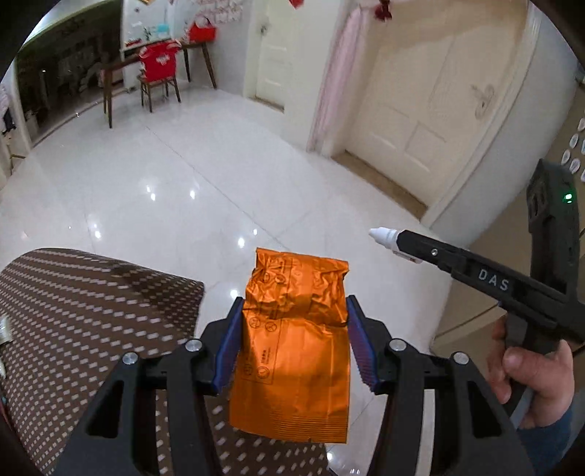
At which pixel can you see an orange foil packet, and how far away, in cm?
(293, 341), 9.4 cm

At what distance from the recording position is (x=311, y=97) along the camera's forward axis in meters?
1.250

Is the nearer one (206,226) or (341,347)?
(341,347)

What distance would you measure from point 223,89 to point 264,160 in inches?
68.50

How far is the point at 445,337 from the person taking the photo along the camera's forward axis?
759 millimetres

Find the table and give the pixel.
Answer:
[91,311]

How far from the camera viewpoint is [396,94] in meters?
1.124

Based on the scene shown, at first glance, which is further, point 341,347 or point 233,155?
point 233,155

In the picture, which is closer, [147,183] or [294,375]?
[294,375]

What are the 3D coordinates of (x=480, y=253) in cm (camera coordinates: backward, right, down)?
(-91.6, 101.3, 5.1)

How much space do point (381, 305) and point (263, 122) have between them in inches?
68.28

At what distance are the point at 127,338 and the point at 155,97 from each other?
3229 mm

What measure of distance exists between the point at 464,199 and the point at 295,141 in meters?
1.252

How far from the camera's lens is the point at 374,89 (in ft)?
3.943

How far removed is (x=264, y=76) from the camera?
191.3 centimetres

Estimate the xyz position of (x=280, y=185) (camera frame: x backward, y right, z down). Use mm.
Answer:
(-1300, -82, -347)

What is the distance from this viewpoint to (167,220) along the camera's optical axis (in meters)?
1.025

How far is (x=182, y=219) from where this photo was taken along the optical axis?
104.3 centimetres

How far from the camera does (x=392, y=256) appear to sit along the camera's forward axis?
1.133 metres
